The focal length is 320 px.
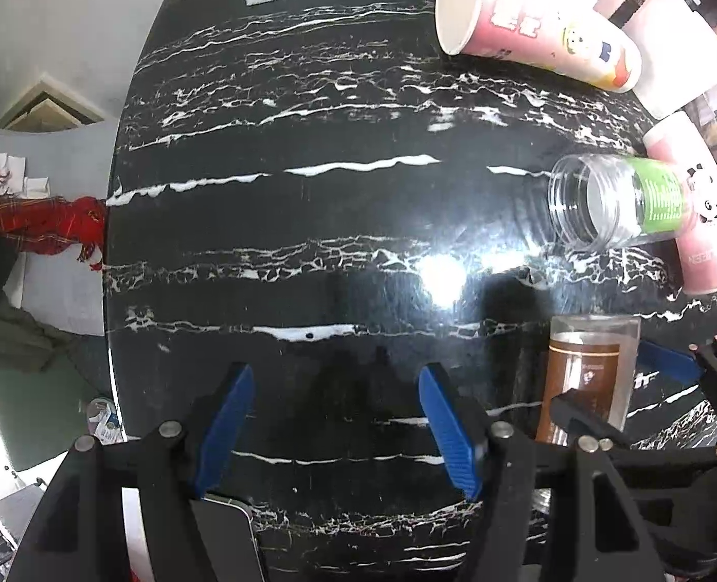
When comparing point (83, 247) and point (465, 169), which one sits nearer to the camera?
point (465, 169)

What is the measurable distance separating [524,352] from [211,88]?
0.29 m

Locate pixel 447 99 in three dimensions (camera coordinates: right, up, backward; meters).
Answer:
(0.062, 0.128, -0.179)

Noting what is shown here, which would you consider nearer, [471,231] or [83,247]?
[471,231]

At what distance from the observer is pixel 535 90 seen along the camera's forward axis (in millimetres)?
178

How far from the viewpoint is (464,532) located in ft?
0.59

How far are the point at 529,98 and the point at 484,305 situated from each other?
15.9 centimetres

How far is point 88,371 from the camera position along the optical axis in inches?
29.50

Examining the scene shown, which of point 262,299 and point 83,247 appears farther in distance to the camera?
point 83,247

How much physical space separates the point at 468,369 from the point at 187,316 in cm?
18.0

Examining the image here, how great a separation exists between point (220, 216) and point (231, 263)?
0.03 meters

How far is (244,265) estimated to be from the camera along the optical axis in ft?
0.60

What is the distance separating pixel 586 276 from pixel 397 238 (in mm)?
137

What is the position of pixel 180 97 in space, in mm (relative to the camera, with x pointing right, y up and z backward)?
(-137, 150, -183)

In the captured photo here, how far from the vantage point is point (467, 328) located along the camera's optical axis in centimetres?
18.0

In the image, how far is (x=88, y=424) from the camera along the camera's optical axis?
65.3 centimetres

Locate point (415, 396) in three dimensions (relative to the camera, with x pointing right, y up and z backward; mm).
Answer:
(35, -63, -181)

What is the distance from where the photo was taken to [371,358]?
0.595 ft

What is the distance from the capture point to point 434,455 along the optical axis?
181 millimetres

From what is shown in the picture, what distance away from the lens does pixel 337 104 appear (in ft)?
0.59

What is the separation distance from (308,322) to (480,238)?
0.11 m
